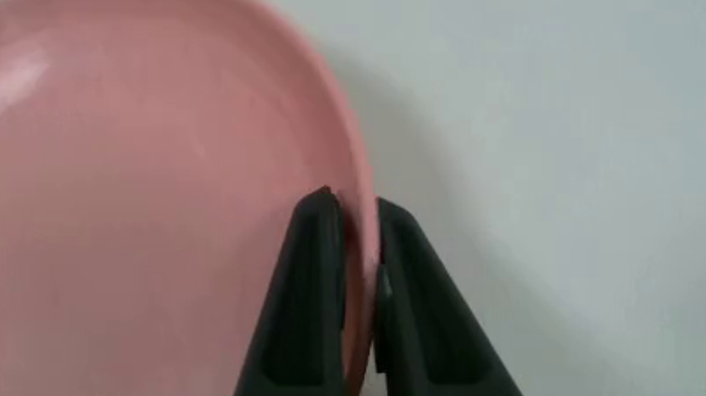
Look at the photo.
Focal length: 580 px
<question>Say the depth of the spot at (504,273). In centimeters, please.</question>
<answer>About 14.3 cm</answer>
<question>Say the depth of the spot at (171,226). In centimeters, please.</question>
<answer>About 14.9 cm</answer>
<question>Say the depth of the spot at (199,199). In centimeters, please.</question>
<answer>About 14.9 cm</answer>
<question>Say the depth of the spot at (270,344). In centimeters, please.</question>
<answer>About 8.6 cm</answer>
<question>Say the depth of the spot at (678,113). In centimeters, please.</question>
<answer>About 16.0 cm</answer>
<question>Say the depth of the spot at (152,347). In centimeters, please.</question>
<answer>About 14.2 cm</answer>
